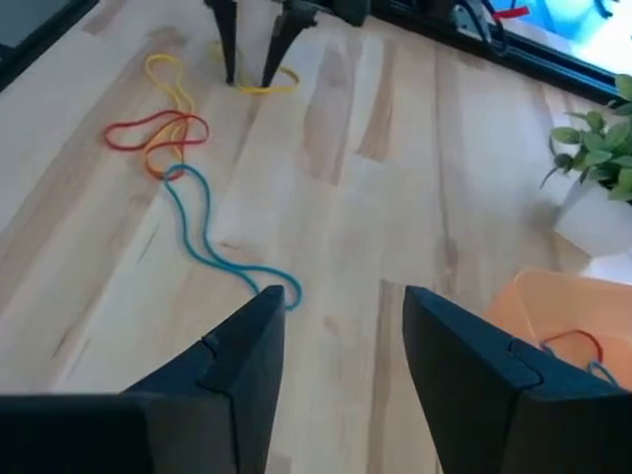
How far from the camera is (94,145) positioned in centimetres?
31.8

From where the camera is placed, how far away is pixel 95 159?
1.020 feet

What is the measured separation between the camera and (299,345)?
27.6 centimetres

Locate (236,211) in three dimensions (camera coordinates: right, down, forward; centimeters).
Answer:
(-6.0, -1.9, 32.2)

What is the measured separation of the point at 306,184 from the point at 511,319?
0.605ft

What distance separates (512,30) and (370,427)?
0.619 metres

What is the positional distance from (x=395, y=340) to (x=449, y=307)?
21.6 centimetres

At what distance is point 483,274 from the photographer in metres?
0.359

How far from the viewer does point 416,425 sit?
26.9cm

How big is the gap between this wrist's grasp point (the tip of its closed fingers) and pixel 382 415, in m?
0.185

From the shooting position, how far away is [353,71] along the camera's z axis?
0.479 meters

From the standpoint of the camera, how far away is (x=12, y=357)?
22.4 cm

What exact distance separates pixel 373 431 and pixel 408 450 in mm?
24

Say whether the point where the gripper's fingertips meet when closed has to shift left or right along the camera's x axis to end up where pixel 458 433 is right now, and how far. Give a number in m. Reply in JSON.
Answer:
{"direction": "right", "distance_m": 0.017}

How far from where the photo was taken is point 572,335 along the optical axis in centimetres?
34.6

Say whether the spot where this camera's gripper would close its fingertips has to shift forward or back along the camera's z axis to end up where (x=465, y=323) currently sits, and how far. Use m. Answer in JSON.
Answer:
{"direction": "back", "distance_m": 0.026}

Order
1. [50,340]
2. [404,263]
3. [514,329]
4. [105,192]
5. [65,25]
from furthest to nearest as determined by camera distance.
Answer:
[65,25] > [404,263] > [105,192] > [514,329] > [50,340]

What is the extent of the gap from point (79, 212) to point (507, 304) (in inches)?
11.28

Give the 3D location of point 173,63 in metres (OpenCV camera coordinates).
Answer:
(-0.134, -0.162, 0.398)

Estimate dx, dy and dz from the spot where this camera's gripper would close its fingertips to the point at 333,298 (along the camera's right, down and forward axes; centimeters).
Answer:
(0.3, 2.5, 19.4)

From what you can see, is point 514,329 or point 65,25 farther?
point 65,25

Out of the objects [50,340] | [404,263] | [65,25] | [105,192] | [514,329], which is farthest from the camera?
[65,25]

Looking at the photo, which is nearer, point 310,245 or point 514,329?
point 514,329

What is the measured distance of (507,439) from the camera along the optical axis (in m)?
0.064

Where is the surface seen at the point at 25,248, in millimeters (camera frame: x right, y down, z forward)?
(-178, 7, 259)

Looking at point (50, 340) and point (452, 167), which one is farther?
point (452, 167)

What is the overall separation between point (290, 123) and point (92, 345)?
251mm
